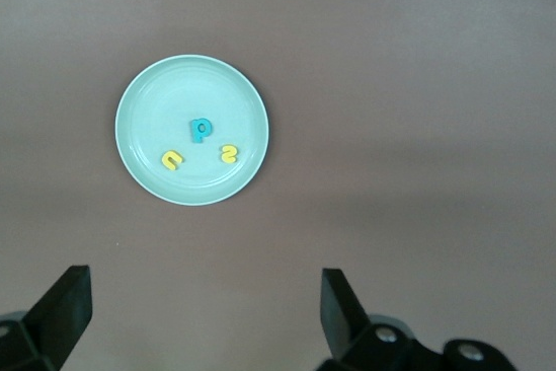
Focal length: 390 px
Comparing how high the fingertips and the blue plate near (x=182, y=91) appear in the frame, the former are lower.
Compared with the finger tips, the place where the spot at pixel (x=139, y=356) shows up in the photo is lower.
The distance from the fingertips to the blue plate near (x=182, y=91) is 37.5 centimetres.
